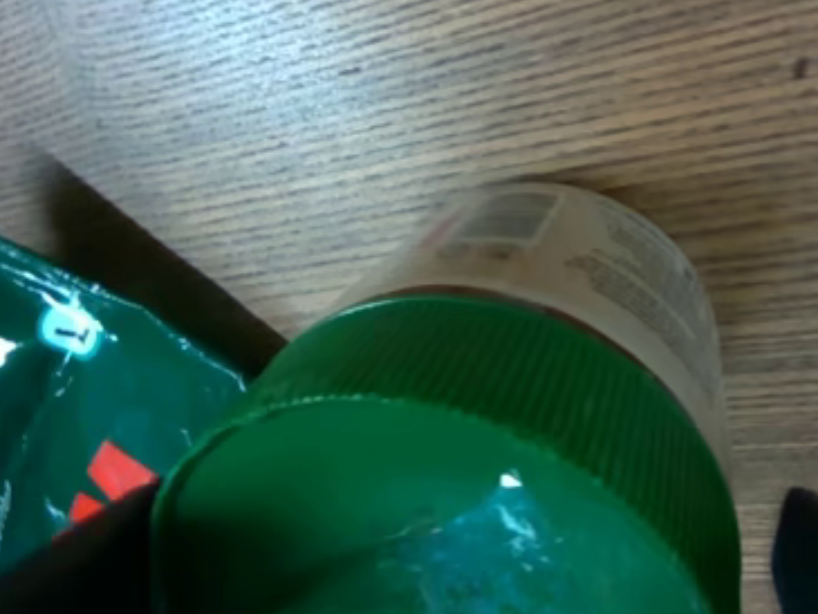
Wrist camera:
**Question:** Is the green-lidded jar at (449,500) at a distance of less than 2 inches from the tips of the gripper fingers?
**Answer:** yep

